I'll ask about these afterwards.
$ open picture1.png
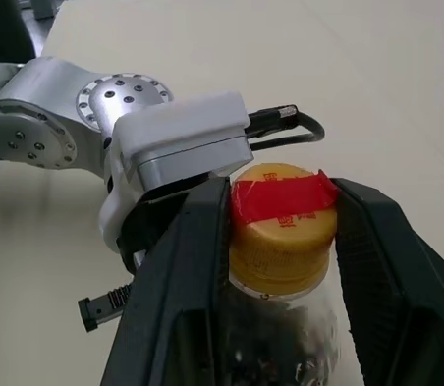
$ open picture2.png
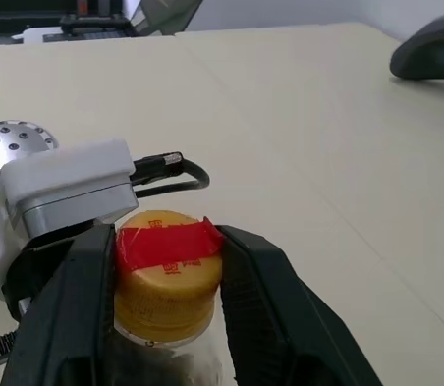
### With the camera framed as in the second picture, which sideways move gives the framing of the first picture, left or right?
Left

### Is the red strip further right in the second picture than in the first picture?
No

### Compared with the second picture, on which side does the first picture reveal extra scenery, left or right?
Left

